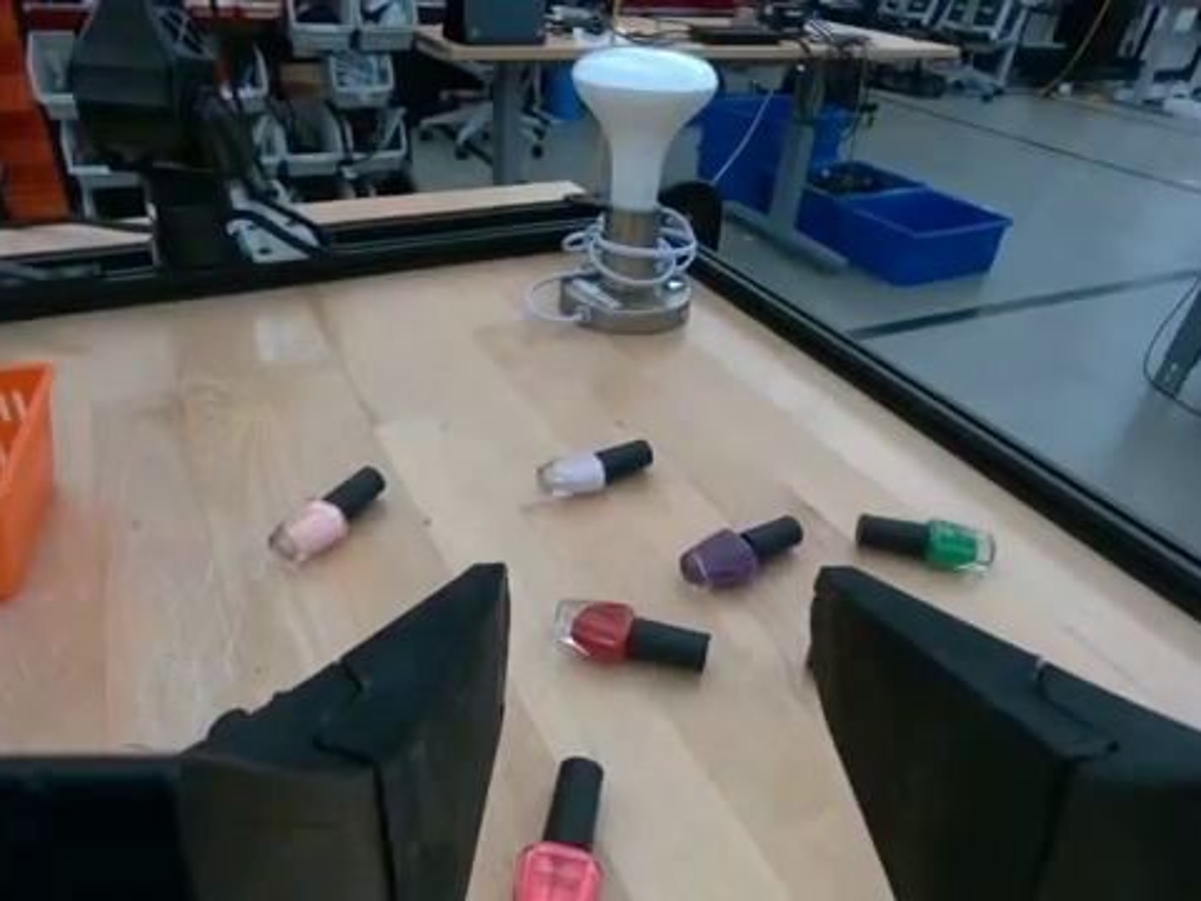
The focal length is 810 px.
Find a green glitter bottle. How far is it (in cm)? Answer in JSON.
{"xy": [942, 541], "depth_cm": 37.8}
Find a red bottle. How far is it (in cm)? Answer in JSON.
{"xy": [569, 842], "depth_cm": 24.9}
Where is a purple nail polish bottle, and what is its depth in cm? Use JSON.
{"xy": [719, 564], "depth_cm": 35.8}
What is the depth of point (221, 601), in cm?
33.9
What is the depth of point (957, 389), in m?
2.27
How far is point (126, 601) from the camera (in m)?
0.34
